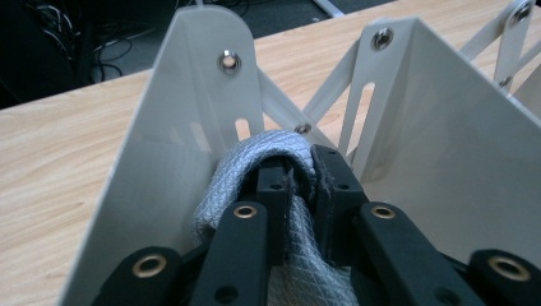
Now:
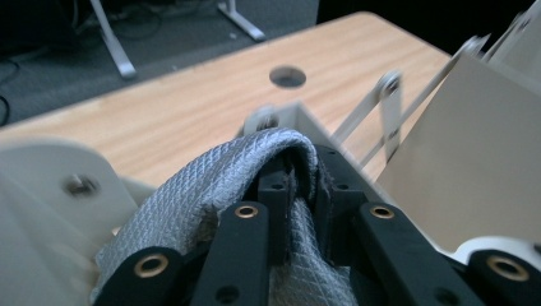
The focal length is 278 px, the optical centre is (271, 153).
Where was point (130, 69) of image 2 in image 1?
hidden
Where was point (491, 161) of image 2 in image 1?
out of view
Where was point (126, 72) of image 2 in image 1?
hidden
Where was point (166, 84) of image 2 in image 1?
[259, 45]
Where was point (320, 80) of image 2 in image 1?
hidden
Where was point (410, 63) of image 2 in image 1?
hidden
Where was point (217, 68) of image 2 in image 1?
[306, 32]
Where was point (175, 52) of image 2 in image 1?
[259, 34]
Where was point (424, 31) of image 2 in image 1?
out of view
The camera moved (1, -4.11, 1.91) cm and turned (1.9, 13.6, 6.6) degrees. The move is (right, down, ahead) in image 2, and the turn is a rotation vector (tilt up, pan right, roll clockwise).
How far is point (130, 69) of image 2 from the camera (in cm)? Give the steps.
In image 1: hidden, so can't triangulate
Estimated depth ~ 131.2 cm
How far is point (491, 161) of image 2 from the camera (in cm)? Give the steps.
In image 1: out of view, so can't triangulate
Estimated depth ~ 15.3 cm
